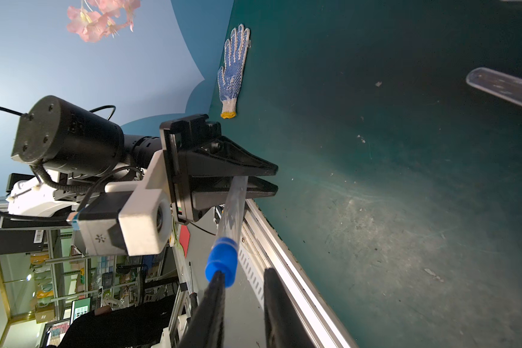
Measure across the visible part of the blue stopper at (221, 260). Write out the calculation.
Real span ~ 1.5 cm
Edge pixels: (208, 257), (237, 265)
Span in the image = sqrt((237 - 208)**2 + (265 - 257)**2) = 30 px
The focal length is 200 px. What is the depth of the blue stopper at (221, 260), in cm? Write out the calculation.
Depth = focal length * real span / span in the image = 200 * 1.5 / 30 = 10.0 cm
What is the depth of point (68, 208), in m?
0.36
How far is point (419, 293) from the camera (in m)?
0.19
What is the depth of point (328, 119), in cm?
28.8
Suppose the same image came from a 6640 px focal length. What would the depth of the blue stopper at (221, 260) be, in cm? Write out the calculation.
Depth = focal length * real span / span in the image = 6640 * 1.5 / 30 = 332.0 cm
